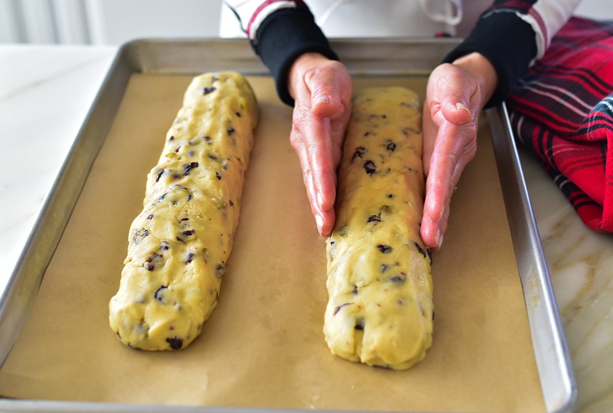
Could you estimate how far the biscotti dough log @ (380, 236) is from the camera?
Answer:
0.624 metres
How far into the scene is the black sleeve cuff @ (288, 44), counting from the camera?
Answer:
0.767 metres
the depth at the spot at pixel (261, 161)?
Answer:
0.741 metres
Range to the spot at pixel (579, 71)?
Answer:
0.762 metres
